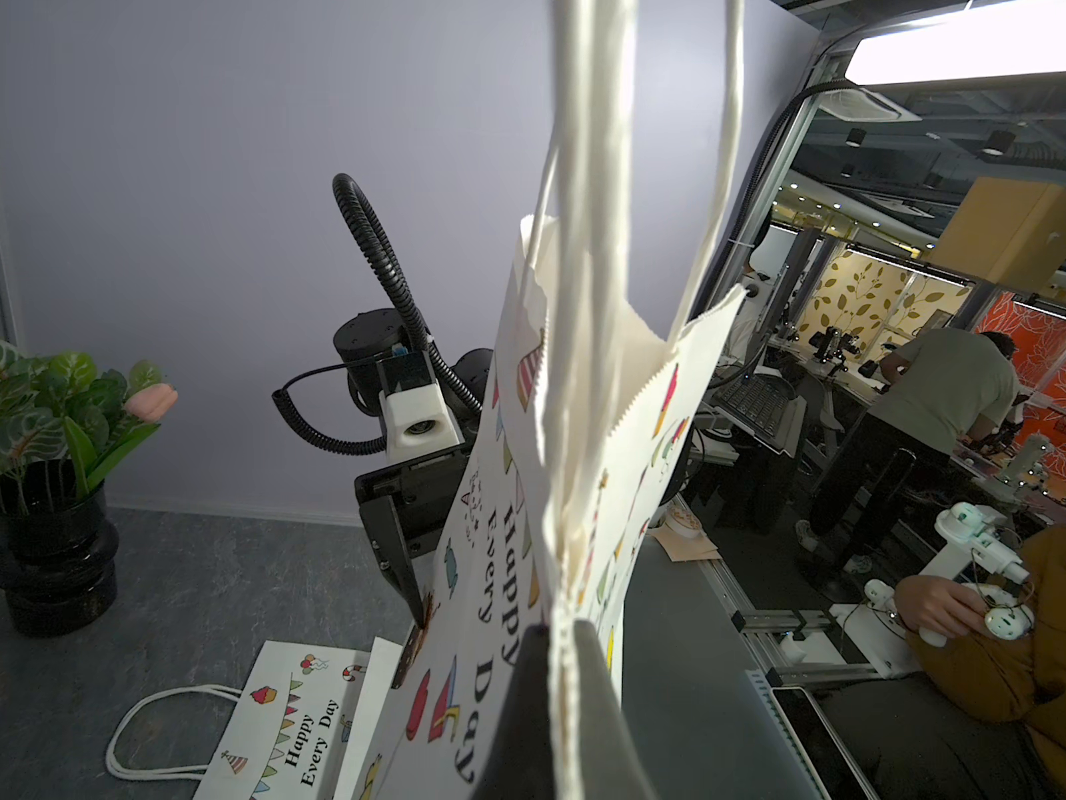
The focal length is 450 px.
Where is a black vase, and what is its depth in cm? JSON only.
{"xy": [50, 568], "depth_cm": 50.1}
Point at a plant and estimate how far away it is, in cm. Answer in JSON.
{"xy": [37, 409], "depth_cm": 46.2}
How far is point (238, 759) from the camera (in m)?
0.493
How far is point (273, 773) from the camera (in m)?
0.491
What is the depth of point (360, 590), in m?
0.707
